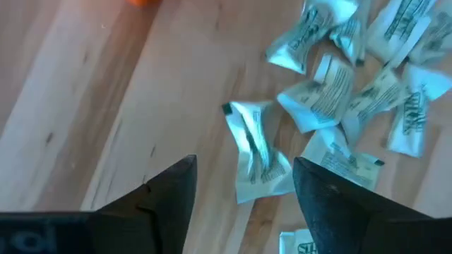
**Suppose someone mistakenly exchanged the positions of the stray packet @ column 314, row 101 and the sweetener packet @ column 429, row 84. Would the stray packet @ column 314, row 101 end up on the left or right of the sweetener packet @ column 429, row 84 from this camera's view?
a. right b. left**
a

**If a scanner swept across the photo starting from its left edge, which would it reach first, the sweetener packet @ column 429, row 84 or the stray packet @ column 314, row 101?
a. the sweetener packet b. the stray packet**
b

